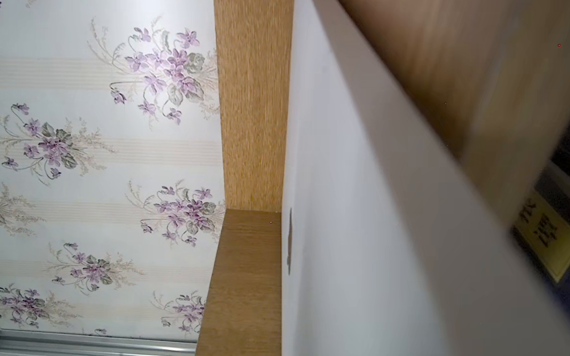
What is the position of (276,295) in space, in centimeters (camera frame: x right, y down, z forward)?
(-0.8, 9.0, 26.7)

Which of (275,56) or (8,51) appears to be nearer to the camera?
(275,56)

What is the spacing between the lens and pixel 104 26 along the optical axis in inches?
15.01

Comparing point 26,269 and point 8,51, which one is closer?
point 8,51

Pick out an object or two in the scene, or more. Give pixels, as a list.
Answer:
- lid (391, 255)

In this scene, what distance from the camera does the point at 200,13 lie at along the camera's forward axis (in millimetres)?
380

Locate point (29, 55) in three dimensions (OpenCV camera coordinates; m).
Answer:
(-0.324, -0.145, 0.390)

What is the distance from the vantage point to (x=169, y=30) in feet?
1.272

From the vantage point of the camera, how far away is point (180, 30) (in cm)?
38.8

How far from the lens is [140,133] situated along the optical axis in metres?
0.447

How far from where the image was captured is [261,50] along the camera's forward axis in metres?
0.274

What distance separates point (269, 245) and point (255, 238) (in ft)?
0.052

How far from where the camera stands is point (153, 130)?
0.446m

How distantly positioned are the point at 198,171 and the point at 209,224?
91 millimetres

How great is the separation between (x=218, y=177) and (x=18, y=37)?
299mm

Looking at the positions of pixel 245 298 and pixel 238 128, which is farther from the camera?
pixel 238 128

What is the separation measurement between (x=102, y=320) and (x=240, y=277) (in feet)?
1.651

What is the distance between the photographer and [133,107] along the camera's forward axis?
429mm
